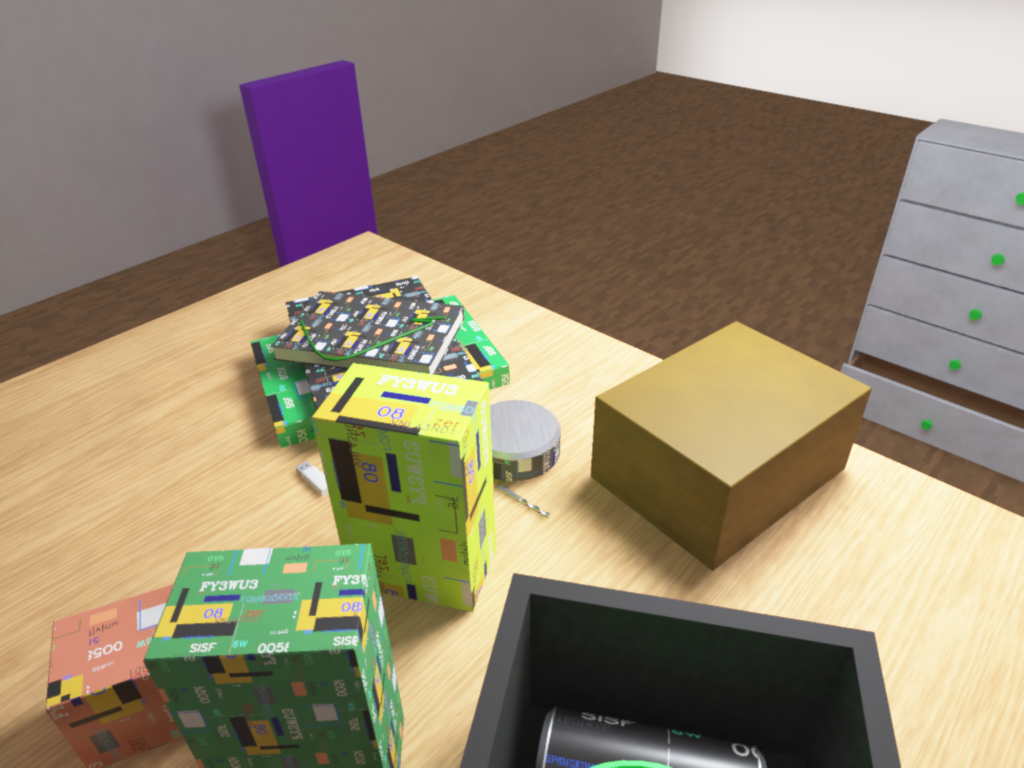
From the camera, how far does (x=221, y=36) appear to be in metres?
2.851

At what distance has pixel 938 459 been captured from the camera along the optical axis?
195.1 centimetres

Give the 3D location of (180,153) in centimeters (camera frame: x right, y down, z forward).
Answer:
(-129.6, -90.1, 290.5)

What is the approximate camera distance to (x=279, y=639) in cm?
34.5

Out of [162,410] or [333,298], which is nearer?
[162,410]

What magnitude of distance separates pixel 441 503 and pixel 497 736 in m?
0.165

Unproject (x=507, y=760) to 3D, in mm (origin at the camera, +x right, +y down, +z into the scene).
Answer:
(-2, 210, 414)

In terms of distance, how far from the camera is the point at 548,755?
1.322ft

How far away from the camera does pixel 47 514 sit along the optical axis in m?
0.650

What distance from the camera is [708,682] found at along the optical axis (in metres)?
0.439

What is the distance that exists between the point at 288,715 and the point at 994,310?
1953mm

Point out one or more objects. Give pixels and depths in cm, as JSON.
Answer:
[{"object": "box", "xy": [279, 659], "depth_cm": 34.1}, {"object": "plug", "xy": [313, 477], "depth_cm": 67.0}]

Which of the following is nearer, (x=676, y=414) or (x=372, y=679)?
(x=372, y=679)

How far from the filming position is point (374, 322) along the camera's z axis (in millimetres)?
784

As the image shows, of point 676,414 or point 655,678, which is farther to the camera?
point 676,414

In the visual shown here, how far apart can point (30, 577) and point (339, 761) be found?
356mm

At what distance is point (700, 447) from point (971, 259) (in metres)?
1.590

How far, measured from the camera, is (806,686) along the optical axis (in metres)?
0.421
